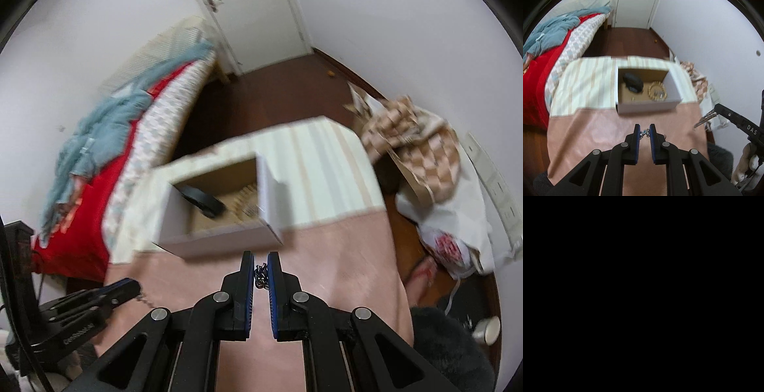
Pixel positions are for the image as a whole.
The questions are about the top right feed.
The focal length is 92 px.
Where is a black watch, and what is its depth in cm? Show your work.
Pixel: (633, 83)
Opposite edges: (622, 76), (642, 89)
Size in pixels = √((642 - 622)² + (89 - 76)²) = 24 px
True size ≈ 7.4 cm
Distance = focal length · true size / size in pixels = 92 · 7.4 / 24 = 28.4 cm
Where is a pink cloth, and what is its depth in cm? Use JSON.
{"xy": [591, 132], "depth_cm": 20.9}
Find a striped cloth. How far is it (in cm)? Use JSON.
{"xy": [586, 84], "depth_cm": 26.6}
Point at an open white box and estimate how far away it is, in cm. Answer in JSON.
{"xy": [648, 106], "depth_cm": 24.2}
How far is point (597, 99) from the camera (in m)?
0.25
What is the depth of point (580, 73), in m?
0.28
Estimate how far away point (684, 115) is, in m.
0.30
